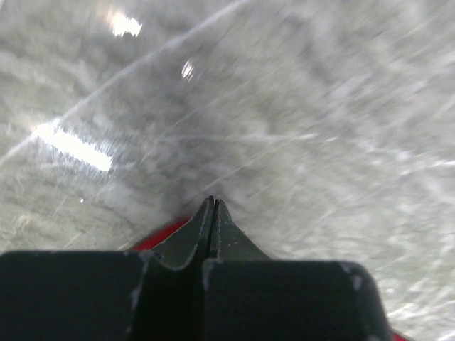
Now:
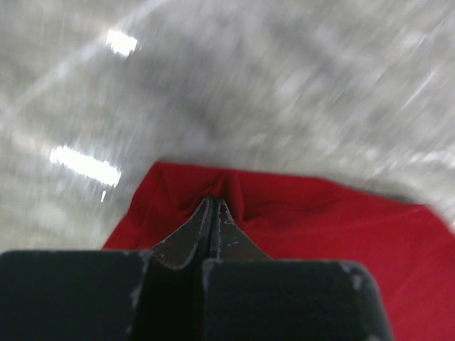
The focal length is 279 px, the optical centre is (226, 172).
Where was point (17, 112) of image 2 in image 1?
[102, 94]
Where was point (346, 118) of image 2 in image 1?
[386, 123]
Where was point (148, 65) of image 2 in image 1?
[226, 60]
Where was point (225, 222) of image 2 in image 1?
on the gripper
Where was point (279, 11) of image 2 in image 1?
[345, 22]
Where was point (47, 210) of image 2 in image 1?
[114, 188]
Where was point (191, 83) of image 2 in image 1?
[261, 80]
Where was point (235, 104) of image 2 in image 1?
[295, 102]
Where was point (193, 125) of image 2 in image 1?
[256, 118]
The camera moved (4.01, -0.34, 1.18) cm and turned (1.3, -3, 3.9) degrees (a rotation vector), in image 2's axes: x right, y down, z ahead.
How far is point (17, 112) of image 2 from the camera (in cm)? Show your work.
Same point in image 1: (102, 94)
Lens distortion: small
Corrected for the turn = (102, 94) rotated by (-1.3, 3, -3.9) degrees = (115, 110)
Shift in x = 115 − 17 = 98 px
Pixels from centre = 115 − 226 = -111 px
Depth = (focal length × move right − pixels from centre × move ahead) ÷ shift = (279 × 4.01 − (-111) × 1.18) ÷ 98 = (1118.79 − (-130.98)) ÷ 98 = 1249.77 ÷ 98 = 12.8 cm
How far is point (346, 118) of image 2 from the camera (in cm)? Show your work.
Same point in image 1: (386, 123)
Lens distortion: small
Corrected for the turn = (386, 123) rotated by (-1.3, 3, -3.9) degrees = (402, 116)
Shift in x = 402 − 346 = 56 px
Pixels from centre = 402 − 226 = 176 px
Depth = (focal length × move right − pixels from centre × move ahead) ÷ shift = (279 × 4.01 − 176 × 1.18) ÷ 56 = (1118.79 − 207.68) ÷ 56 = 911.11 ÷ 56 = 16.3 cm
